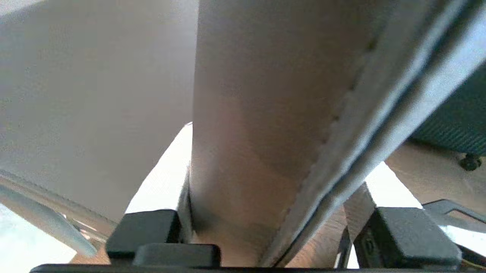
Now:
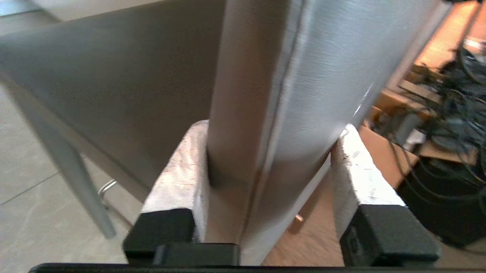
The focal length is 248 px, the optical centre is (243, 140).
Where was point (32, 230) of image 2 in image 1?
out of view
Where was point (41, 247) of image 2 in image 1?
out of view
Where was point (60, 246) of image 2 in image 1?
out of view
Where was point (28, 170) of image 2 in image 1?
out of view
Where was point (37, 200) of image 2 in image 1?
out of view
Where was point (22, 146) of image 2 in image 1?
out of view
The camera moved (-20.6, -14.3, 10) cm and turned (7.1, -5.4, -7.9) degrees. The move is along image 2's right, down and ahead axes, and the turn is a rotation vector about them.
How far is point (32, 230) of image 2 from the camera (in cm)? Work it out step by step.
Same point in image 1: out of view, so can't triangulate
Depth by eye ≈ 69.0 cm
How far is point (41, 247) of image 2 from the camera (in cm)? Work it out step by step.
Same point in image 1: out of view, so can't triangulate
Depth by eye ≈ 66.2 cm
